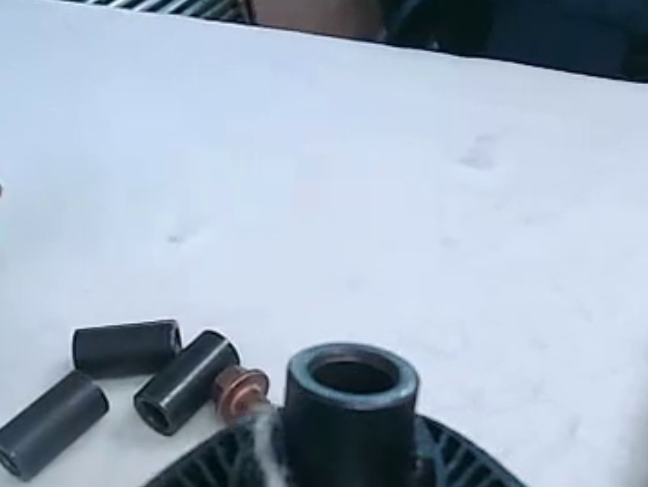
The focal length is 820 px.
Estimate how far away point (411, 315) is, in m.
0.300
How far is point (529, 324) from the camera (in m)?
0.293
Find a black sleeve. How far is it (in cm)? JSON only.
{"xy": [349, 411], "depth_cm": 11.4}
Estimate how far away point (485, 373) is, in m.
0.277
